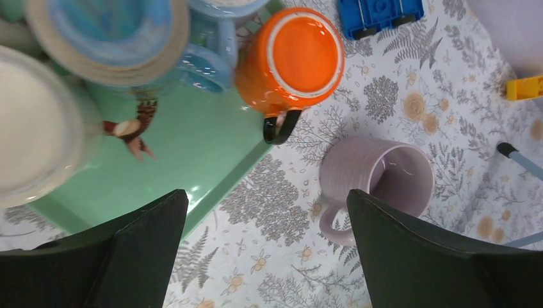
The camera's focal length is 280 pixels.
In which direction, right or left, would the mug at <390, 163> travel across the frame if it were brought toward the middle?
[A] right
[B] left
[B] left
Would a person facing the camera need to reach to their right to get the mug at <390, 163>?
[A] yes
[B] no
[B] no
